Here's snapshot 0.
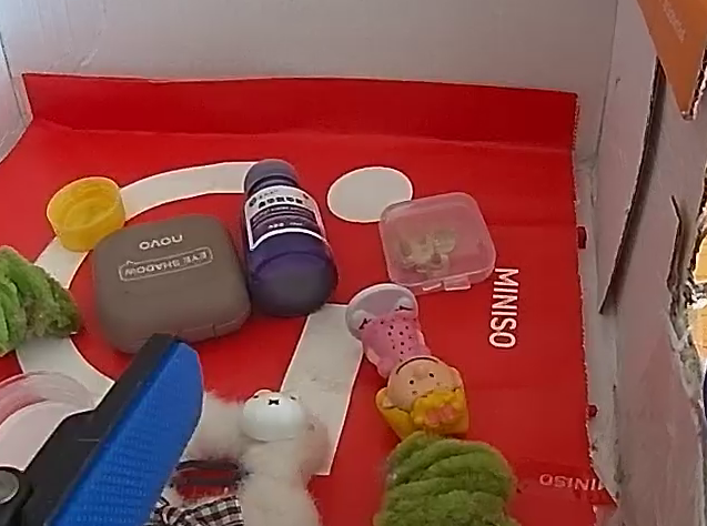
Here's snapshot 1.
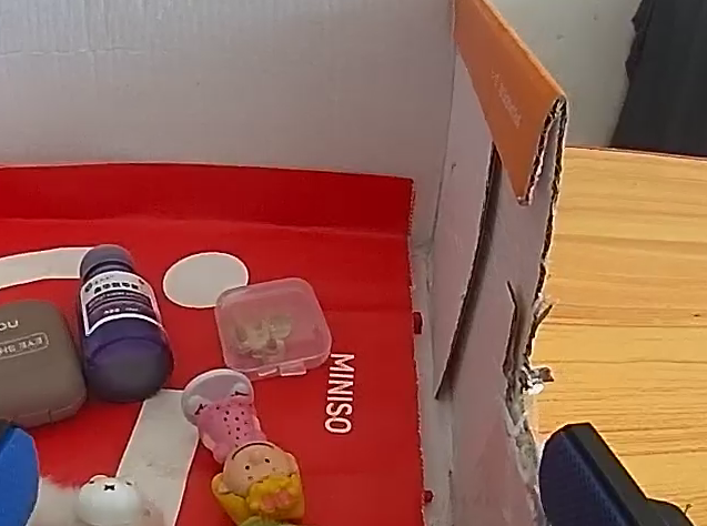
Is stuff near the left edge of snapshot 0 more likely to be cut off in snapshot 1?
yes

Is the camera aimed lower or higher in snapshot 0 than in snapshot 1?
lower

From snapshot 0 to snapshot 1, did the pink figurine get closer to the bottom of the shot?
yes

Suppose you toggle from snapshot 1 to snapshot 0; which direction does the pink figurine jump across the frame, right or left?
right

